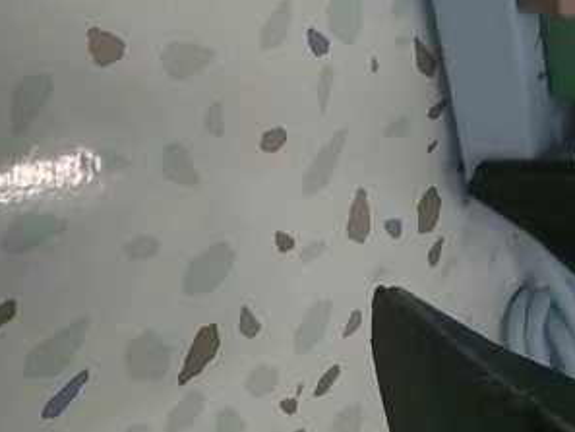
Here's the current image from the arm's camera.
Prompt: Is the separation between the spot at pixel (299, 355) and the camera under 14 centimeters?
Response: nope

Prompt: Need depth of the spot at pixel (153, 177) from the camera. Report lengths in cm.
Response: About 19.8 centimeters from the camera.

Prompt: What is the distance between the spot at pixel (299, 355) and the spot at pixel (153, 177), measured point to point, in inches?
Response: About 3.9 inches apart.

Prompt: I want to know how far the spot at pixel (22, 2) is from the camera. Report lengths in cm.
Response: The depth is 15.8 centimeters.

